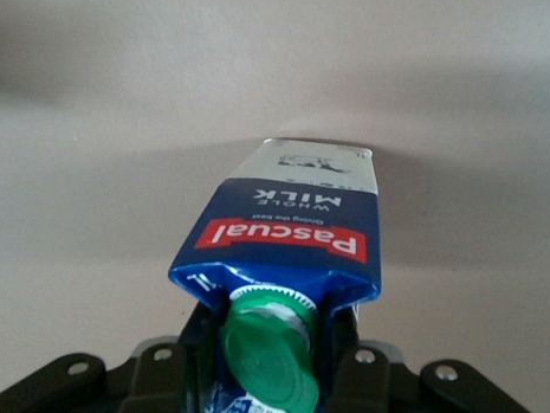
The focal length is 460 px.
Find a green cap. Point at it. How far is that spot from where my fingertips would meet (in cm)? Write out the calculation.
Where the fingertips would meet: pixel (275, 335), depth ≈ 16.4 cm
Green cap: pixel (267, 331), depth ≈ 13.0 cm
Forward = object depth - fingertip depth = 13.0 - 16.4 = -3.4 cm
Right of the fingertips ≈ 0.0 cm
Down from the fingertips ≈ -1.4 cm
Distance = √(forward² + right² + down²) = √((-3.4)² + 0.0² + (-1.4)²) = 3.7 cm
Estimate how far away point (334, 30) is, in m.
0.320
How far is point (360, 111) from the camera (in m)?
0.331
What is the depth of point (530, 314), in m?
0.354
